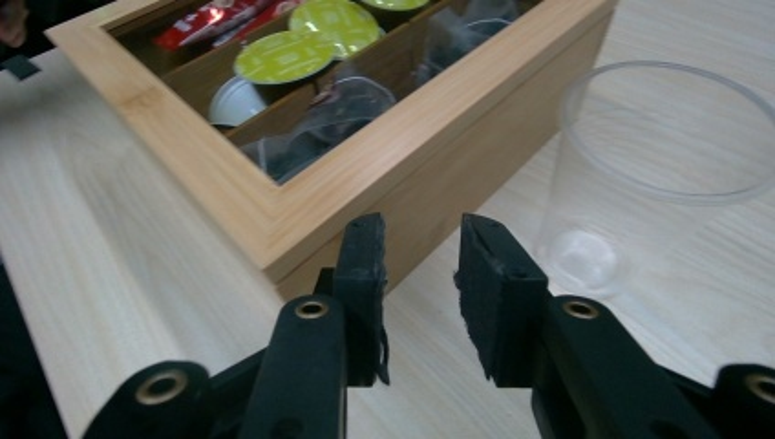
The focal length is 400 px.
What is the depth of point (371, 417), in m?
0.175
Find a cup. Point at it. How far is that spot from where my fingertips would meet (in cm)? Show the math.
Where the fingertips would meet: pixel (418, 242), depth ≈ 11.2 cm
Cup: pixel (666, 158), depth ≈ 16.7 cm
Forward = object depth − fingertip depth = 16.7 − 11.2 = 5.5 cm
Right of the fingertips ≈ 11.0 cm
Down from the fingertips ≈ -3.2 cm
Distance = √(forward² + right² + down²) = √(5.5² + 11.0² + (-3.2)²) = 12.7 cm
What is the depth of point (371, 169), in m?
0.145
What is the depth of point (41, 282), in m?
0.232
